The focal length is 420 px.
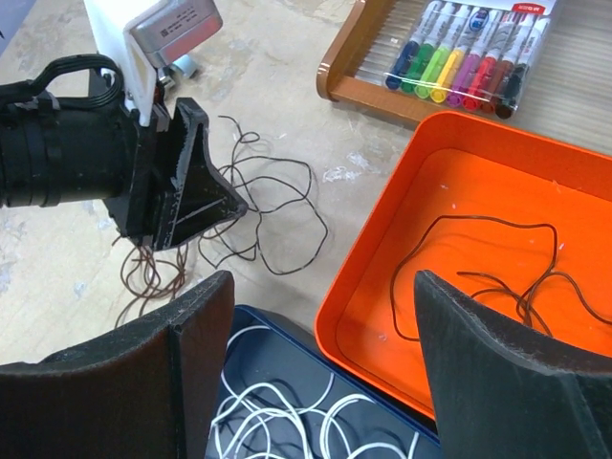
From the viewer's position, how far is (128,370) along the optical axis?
7.2cm

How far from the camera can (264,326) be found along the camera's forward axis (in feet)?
1.086

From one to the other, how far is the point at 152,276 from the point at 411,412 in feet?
0.848

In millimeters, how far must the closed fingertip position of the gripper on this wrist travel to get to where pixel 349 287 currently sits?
156

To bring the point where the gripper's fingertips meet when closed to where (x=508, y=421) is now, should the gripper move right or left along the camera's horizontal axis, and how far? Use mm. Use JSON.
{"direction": "right", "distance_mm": 30}

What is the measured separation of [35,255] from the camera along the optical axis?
0.452 m

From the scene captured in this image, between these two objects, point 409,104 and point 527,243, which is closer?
point 527,243

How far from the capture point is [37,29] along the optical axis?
1.906 ft

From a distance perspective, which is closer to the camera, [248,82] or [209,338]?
[209,338]

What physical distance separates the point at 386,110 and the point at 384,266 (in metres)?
0.127

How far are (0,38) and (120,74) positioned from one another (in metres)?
0.543

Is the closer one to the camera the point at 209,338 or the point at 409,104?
the point at 209,338

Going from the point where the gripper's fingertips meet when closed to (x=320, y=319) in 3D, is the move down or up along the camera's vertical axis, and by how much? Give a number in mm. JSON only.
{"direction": "down", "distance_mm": 41}

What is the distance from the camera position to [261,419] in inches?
11.95

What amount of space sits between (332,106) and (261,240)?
0.138 meters

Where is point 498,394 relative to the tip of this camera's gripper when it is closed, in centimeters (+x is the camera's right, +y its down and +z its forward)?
(3.0, 1.3, -7.4)

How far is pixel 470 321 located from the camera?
9.3 centimetres

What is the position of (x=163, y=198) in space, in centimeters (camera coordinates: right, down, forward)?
(-8.5, -1.9, 25.3)

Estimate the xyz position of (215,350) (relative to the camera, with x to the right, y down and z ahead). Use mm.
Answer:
(-27, 37, 127)

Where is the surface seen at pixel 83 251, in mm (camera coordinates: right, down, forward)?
(-225, 23, 431)

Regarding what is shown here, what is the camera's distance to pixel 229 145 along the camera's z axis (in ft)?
1.337

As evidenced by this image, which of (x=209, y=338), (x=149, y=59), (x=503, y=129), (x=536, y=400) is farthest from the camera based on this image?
(x=503, y=129)

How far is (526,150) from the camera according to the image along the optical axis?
273mm

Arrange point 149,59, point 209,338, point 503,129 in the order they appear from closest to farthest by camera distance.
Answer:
point 209,338 < point 149,59 < point 503,129

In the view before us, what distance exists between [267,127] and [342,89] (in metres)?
0.085

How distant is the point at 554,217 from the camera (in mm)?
285

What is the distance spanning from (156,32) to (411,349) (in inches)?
9.78
